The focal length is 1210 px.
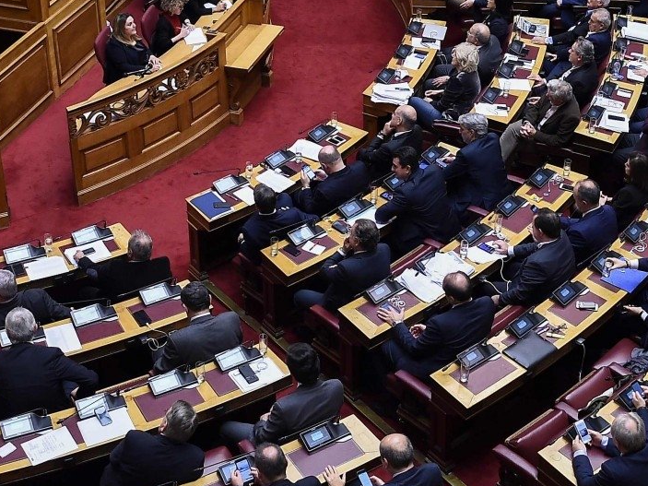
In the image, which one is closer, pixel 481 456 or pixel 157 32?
pixel 481 456

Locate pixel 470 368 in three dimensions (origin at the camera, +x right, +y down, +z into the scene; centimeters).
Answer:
(96, 81, 788)

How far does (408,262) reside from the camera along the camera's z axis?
9.13 metres

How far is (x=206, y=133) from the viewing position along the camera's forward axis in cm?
1195

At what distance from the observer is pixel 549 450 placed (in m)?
7.19

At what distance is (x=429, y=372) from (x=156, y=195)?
4091 millimetres

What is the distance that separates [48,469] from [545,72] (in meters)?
6.52

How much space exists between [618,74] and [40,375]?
6.11 metres

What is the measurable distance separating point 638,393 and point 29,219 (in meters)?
5.85

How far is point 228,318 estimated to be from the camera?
325 inches

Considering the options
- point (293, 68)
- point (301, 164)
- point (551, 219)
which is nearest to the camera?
point (551, 219)

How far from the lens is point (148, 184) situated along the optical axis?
1145cm

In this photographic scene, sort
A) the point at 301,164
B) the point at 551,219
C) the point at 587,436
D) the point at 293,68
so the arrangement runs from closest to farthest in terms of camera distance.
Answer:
the point at 587,436
the point at 551,219
the point at 301,164
the point at 293,68

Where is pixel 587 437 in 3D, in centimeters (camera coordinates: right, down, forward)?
(157, 116, 717)

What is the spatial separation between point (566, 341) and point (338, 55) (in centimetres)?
635

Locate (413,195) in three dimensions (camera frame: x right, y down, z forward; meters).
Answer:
(0.70, -0.37, 9.39)

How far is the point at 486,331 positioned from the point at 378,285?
37.3 inches

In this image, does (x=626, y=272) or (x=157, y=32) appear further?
(x=157, y=32)

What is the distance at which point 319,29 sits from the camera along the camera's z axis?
46.3 ft

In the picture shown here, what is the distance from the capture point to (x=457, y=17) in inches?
538

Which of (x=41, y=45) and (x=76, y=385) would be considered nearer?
(x=76, y=385)

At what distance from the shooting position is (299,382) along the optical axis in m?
7.56

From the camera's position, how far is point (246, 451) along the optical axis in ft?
25.0
